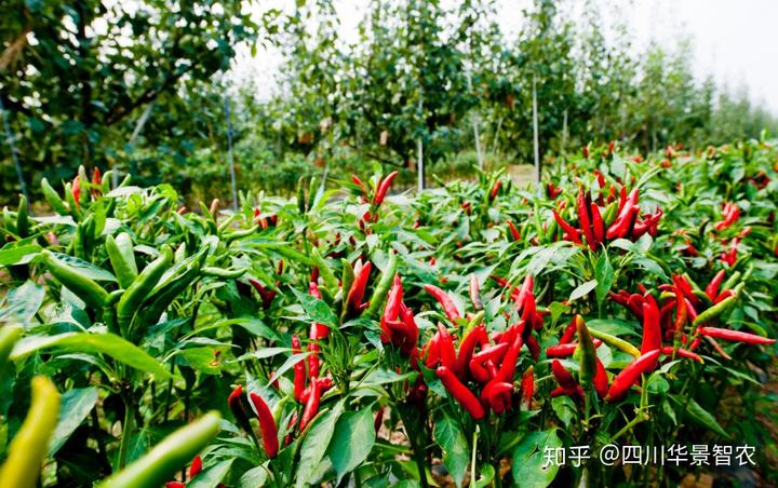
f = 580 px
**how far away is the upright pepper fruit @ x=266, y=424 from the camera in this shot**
45.0 cm

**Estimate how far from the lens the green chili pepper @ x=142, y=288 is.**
42.0 cm

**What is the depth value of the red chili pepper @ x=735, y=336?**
55.1 cm

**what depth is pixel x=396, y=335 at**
47.7 cm

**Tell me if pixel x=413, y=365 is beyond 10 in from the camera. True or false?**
True

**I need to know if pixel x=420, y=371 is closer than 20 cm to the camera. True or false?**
False

